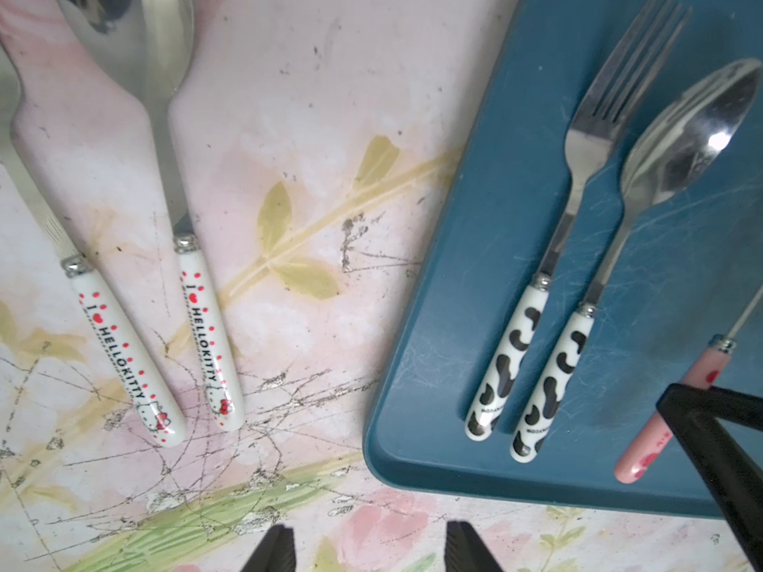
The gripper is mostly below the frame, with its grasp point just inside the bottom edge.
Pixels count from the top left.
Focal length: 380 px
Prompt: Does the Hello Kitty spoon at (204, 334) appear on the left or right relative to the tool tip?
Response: Left

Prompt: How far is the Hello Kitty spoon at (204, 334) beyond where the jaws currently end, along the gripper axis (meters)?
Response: 0.076 m

